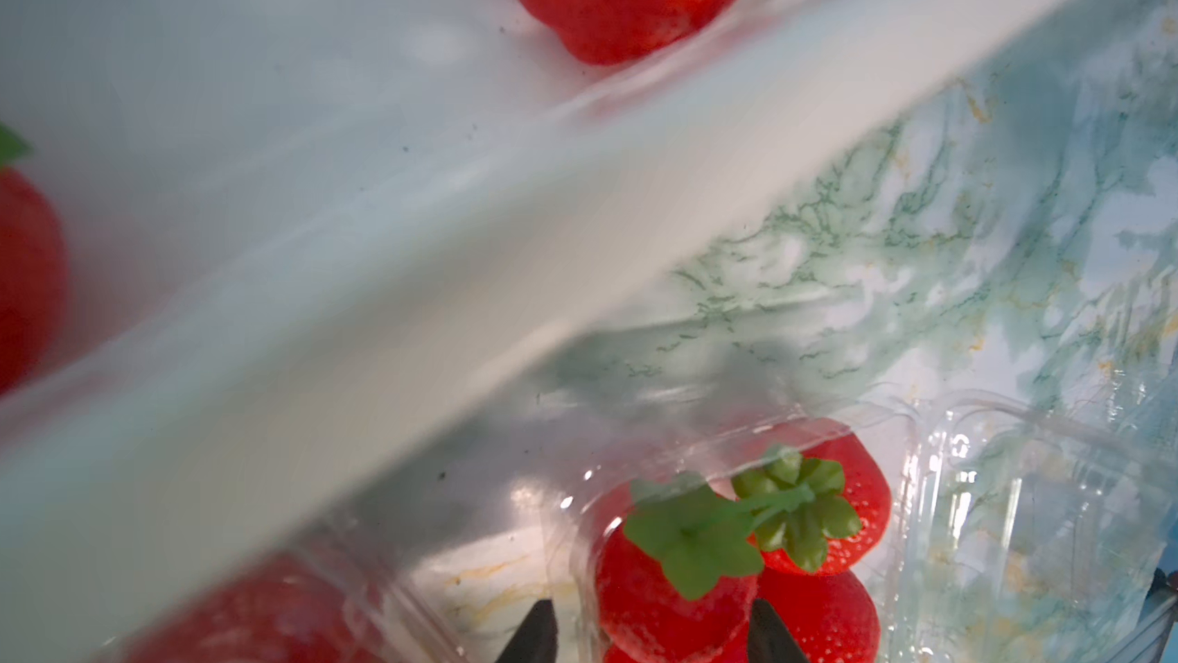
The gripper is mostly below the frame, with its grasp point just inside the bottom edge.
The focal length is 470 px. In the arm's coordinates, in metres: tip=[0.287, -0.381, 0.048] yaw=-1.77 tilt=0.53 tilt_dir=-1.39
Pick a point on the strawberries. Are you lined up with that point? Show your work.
Strawberries: at (677, 618)
Where the gripper would land: (618, 593)
Offset right in the image ≈ 0.010 m
Offset up in the image ≈ -0.003 m
Image right, in the arm's axes = (cos(yaw), sin(yaw)) = (cos(-1.77), sin(-1.77)) = (-0.198, -0.980)
Image up, in the arm's axes = (-sin(yaw), cos(yaw)) = (0.980, -0.198)
Move = offset right · image right + offset up · image up = 0.010 · (-0.198, -0.980) + (-0.003) · (0.980, -0.198) = (-0.005, -0.009) m
Goal = tip + move = (0.287, -0.381) + (-0.005, -0.009) = (0.282, -0.390) m
Distance to move = √((-0.005)² + (-0.009)²) = 0.010 m
Lined up (within 0.02 m)? 0.010 < 0.02, so yes
